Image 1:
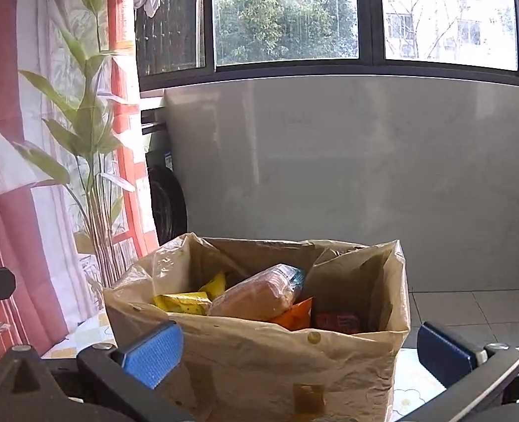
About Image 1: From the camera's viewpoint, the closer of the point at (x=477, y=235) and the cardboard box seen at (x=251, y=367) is the cardboard box seen at (x=251, y=367).
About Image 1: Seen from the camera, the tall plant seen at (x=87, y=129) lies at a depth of 75.1cm.
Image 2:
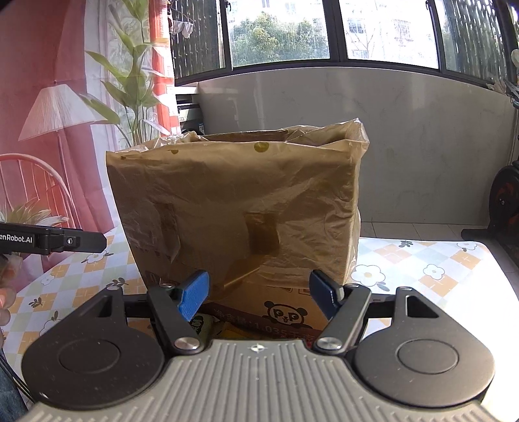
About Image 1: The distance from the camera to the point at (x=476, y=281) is 152.9cm.
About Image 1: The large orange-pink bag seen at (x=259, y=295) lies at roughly 39.3cm from the camera.
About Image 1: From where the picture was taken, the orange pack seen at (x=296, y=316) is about 40.4cm away.
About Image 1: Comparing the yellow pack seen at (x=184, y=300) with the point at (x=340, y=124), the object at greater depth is the point at (x=340, y=124).
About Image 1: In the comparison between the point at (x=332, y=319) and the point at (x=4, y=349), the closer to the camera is the point at (x=332, y=319).
